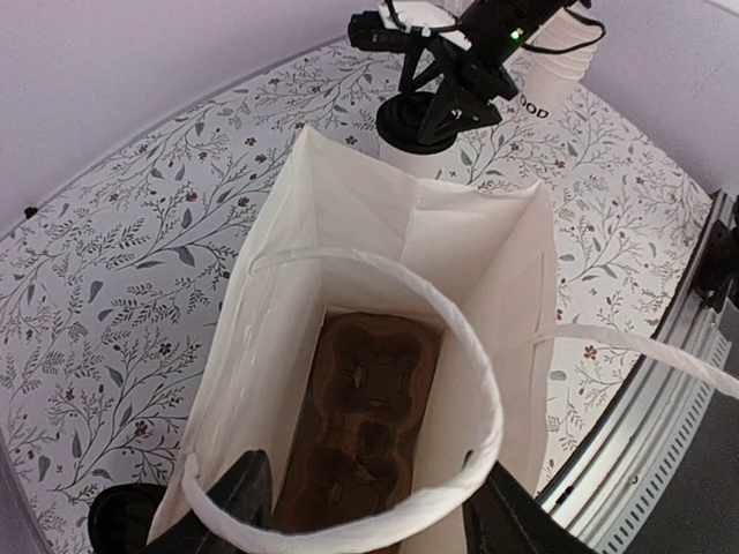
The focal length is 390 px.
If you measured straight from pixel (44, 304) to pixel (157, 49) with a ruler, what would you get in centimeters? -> About 39.0 cm.
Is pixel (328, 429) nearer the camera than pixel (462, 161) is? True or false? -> True.
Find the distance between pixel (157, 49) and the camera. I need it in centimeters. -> About 45.7 cm.
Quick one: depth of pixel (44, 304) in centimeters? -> About 39.1 cm.
